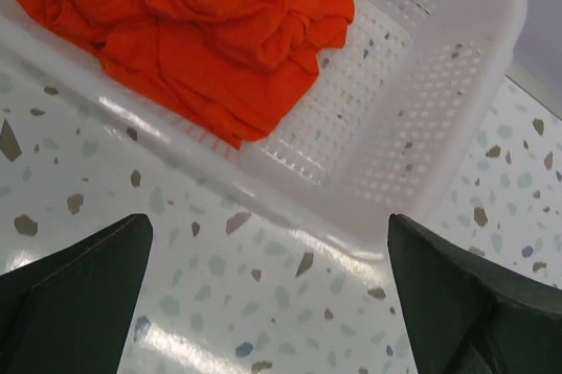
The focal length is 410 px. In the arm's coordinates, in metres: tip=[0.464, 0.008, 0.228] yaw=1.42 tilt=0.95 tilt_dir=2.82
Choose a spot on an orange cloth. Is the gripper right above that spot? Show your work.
Orange cloth: at (210, 20)
Where the gripper would land: (219, 203)
Gap right in the image ≈ -0.015 m
Gap up in the image ≈ 0.135 m
Image right, in the arm's axes = (cos(yaw), sin(yaw)) = (cos(1.42), sin(1.42)) = (0.150, 0.989)
Image up, in the arm's axes = (-sin(yaw), cos(yaw)) = (-0.989, 0.150)
Move = gap right × image right + gap up × image up = -0.015 × (0.150, 0.989) + 0.135 × (-0.989, 0.150) = (-0.136, 0.005) m
New position = tip + move = (0.464, 0.008) + (-0.136, 0.005) = (0.328, 0.013) m
Length of the move = √((-0.136)² + 0.005²) = 0.136 m
Lined up (within 0.02 m)? 0.136 ≥ 0.02, so no
